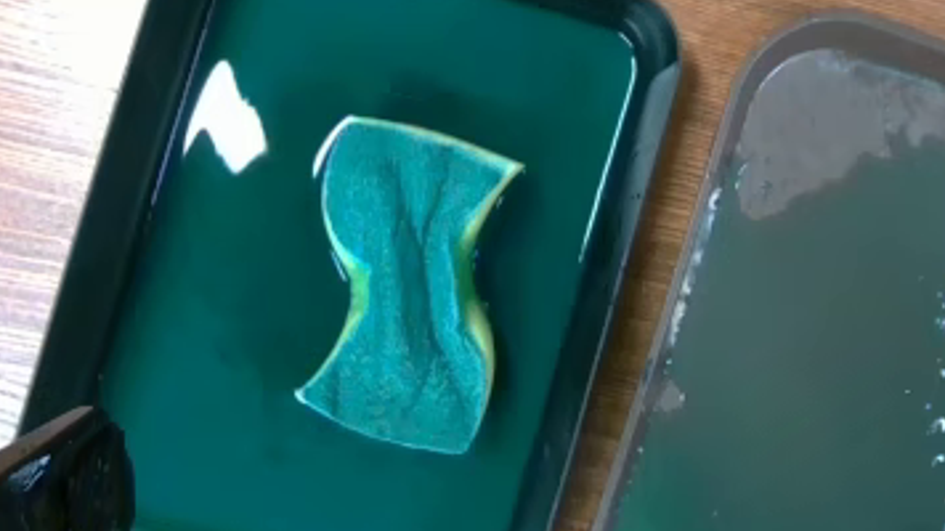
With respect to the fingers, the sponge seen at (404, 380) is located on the left.
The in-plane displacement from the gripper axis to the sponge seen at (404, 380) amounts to 6 centimetres to the left and 14 centimetres down.
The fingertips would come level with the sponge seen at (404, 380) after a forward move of 17 centimetres.
